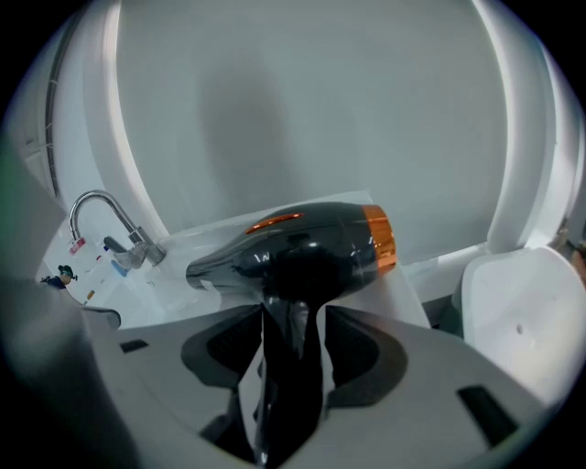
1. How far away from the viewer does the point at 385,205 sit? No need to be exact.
34 centimeters from the camera.
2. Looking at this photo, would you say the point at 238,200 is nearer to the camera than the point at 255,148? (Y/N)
N
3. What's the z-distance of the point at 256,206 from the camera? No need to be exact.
I'd estimate 39 centimeters.
